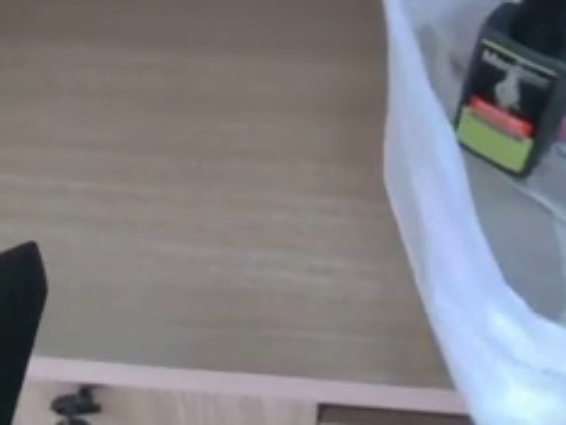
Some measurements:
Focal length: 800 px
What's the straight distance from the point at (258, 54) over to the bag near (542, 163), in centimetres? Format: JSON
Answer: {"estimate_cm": 21.3}
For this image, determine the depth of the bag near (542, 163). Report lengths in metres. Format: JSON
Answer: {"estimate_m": 0.531}
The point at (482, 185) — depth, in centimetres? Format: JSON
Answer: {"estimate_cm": 51.9}
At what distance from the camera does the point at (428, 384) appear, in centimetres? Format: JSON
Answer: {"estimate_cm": 43.0}
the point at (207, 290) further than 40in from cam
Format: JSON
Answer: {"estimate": false}
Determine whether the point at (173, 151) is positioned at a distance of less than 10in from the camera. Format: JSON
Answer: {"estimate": false}
